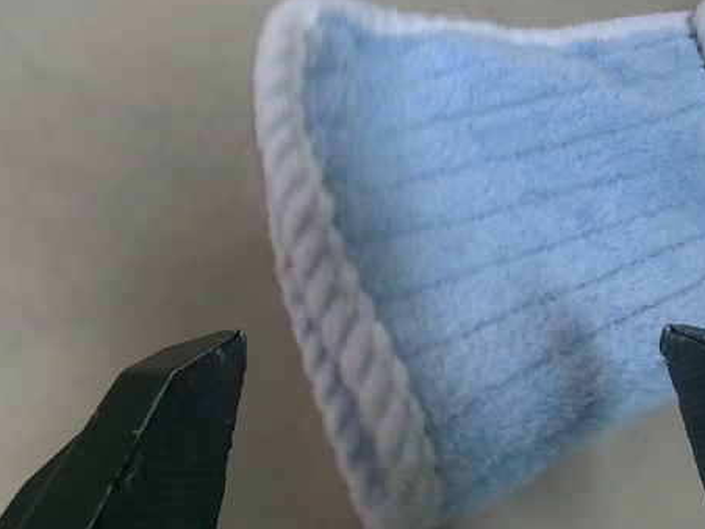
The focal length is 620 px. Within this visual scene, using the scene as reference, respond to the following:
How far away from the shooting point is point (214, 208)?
0.132 metres

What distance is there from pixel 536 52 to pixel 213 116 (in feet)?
0.266

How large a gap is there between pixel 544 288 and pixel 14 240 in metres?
0.105

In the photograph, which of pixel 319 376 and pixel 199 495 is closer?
pixel 199 495

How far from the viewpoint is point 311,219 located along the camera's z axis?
4.66 inches

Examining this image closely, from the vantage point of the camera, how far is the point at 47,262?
0.395ft

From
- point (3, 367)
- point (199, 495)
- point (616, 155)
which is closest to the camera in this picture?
point (199, 495)

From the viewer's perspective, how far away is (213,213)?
13.2cm

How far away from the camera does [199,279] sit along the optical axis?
0.125 meters

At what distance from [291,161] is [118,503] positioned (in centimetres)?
7.5

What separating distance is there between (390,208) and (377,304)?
2.2 centimetres

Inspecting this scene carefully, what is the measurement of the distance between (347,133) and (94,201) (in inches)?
2.07

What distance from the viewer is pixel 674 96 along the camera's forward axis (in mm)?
170

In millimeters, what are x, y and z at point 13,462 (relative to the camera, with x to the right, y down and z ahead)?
(-57, 34, 106)

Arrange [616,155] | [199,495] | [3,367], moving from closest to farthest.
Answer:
1. [199,495]
2. [3,367]
3. [616,155]

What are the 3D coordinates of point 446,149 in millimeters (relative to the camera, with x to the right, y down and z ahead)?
(21, -25, 137)

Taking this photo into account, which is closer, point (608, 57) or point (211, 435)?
point (211, 435)

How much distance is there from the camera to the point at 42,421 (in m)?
0.109

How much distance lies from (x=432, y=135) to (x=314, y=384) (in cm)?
6.1

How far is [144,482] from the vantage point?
66 mm

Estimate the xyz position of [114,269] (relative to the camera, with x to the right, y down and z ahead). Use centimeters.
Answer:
(-4.6, 0.1, 12.3)

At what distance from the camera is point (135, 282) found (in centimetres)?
12.3
